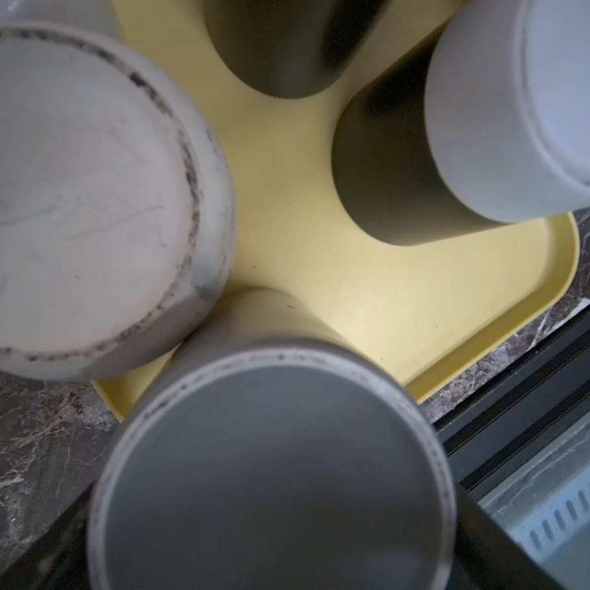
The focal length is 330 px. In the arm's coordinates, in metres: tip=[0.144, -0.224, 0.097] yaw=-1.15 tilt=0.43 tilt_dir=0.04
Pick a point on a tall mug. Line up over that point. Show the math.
Tall mug: at (545, 108)
Spot straight below the gripper: (240, 382)
Error right in the picture ≈ 0.070 m
Error up in the picture ≈ 0.095 m
Picture right, in the arm's axes = (cos(yaw), sin(yaw)) = (cos(-1.15), sin(-1.15)) = (0.408, -0.913)
Picture up, in the arm's axes = (-sin(yaw), cos(yaw)) = (0.913, 0.408)
Move = error right * picture right + error up * picture up = 0.070 * (0.408, -0.913) + 0.095 * (0.913, 0.408) = (0.115, -0.025) m
New position = tip + move = (0.144, -0.224) + (0.115, -0.025) = (0.259, -0.249) m
Length of the move = sqrt(0.115^2 + (-0.025)^2) = 0.118 m
Already lined up (within 0.02 m)? 0.118 >= 0.02, so no
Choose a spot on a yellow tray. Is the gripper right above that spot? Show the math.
Yellow tray: at (429, 304)
Spot straight below the gripper: (240, 382)
Error right in the picture ≈ 0.112 m
Error up in the picture ≈ 0.038 m
Picture right, in the arm's axes = (cos(yaw), sin(yaw)) = (cos(-1.15), sin(-1.15)) = (0.408, -0.913)
Picture up, in the arm's axes = (-sin(yaw), cos(yaw)) = (0.913, 0.408)
Move = error right * picture right + error up * picture up = 0.112 * (0.408, -0.913) + 0.038 * (0.913, 0.408) = (0.080, -0.087) m
New position = tip + move = (0.144, -0.224) + (0.080, -0.087) = (0.224, -0.311) m
Length of the move = sqrt(0.080^2 + (-0.087)^2) = 0.118 m
Lined up (within 0.02 m)? 0.118 >= 0.02, so no
